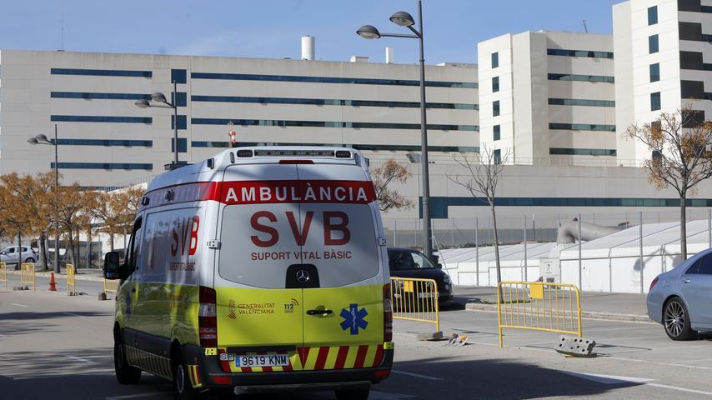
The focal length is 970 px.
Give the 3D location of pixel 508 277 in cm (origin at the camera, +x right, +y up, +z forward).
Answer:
(611, -311, 3861)

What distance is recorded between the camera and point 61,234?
215ft

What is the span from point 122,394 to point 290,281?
11.4 feet

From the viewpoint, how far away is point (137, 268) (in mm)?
11340

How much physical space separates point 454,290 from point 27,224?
43.4 metres

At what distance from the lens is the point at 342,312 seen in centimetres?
923

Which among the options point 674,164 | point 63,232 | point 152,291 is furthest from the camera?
point 63,232

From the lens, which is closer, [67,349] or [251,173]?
[251,173]

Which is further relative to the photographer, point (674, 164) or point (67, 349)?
point (674, 164)

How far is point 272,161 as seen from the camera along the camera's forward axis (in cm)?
935

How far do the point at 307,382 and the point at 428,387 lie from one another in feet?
9.15

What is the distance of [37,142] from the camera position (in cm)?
5250

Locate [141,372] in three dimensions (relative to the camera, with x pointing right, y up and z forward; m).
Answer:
(-2.89, -2.32, 13.02)

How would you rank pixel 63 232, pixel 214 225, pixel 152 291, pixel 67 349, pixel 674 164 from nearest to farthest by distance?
1. pixel 214 225
2. pixel 152 291
3. pixel 67 349
4. pixel 674 164
5. pixel 63 232

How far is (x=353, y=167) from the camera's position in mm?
9625

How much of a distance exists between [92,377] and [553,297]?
15274mm

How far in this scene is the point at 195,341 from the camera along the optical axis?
900 centimetres

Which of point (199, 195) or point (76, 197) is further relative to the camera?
point (76, 197)

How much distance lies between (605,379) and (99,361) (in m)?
7.72

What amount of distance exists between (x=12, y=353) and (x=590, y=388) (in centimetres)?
999

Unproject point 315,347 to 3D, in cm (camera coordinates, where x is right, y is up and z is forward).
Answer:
(-38, -139, 909)

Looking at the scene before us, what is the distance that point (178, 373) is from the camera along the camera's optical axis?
379 inches

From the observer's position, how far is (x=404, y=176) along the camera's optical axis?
76068 mm
